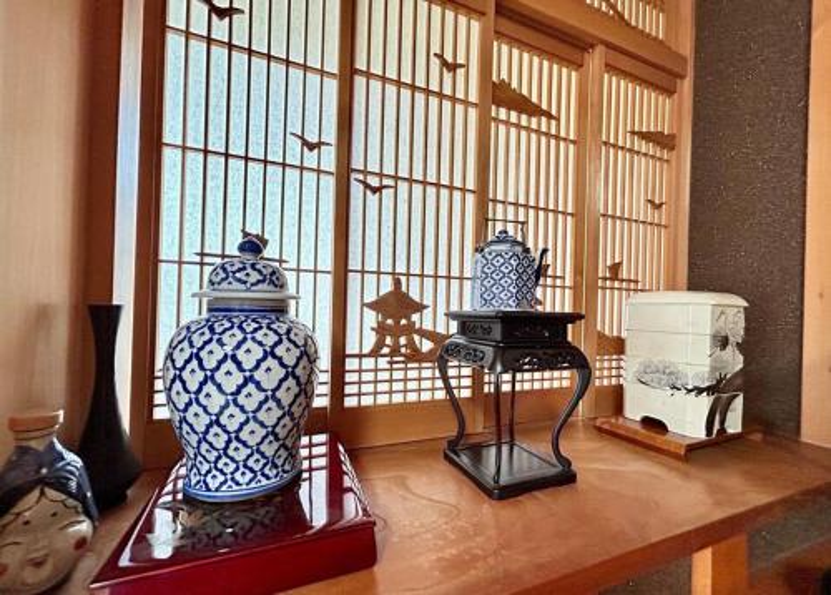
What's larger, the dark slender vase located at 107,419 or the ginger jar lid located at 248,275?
The dark slender vase.
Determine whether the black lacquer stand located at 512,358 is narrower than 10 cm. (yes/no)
No.
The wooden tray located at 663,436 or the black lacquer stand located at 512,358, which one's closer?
The black lacquer stand.
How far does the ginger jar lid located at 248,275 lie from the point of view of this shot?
61.4 cm.
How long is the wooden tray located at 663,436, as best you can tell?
32.4 cm.
